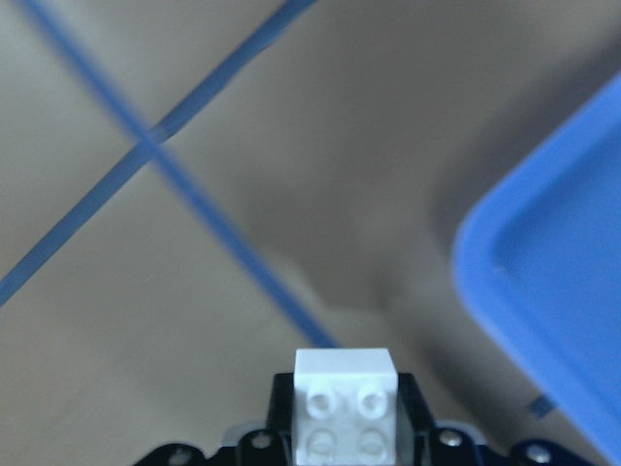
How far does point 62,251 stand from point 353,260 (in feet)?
0.50

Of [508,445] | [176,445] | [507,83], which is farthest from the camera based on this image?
[508,445]

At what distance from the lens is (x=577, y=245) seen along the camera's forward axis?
211mm

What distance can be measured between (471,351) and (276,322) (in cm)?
9.9

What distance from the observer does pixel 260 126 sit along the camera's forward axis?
22.2 cm

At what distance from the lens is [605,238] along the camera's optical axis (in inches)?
8.25

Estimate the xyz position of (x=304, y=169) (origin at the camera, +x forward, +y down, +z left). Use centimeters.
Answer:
(22.2, -3.1, 0.5)

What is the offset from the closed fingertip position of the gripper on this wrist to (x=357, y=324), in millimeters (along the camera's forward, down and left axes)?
(64, -12, -10)

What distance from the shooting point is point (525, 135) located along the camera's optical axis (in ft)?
0.70

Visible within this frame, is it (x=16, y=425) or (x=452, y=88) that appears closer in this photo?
(x=452, y=88)

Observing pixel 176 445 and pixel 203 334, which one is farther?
pixel 203 334

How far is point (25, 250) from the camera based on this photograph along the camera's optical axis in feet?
0.77

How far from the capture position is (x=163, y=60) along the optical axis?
0.22 m

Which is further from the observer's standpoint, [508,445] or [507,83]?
[508,445]

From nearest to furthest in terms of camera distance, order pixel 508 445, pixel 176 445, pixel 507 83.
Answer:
pixel 176 445, pixel 507 83, pixel 508 445

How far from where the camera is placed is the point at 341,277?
222mm

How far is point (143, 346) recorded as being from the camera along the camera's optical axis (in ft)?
0.78

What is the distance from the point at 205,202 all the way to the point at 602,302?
198mm

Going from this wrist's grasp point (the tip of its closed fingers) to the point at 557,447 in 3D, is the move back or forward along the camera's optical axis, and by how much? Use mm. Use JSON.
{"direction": "back", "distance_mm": 54}

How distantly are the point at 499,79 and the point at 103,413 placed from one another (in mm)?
265

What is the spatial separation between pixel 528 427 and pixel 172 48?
262 millimetres

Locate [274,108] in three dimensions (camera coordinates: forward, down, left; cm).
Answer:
(22.1, -6.1, 2.0)

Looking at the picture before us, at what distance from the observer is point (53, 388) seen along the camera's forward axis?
243 mm

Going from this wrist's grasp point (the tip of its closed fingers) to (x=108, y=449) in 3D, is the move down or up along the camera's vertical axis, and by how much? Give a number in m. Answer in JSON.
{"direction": "down", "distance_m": 0.061}

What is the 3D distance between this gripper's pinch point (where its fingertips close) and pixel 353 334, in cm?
6.6

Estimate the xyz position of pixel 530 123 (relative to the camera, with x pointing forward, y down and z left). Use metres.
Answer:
(0.212, -0.051, -0.102)

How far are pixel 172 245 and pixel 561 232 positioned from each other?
0.625 ft
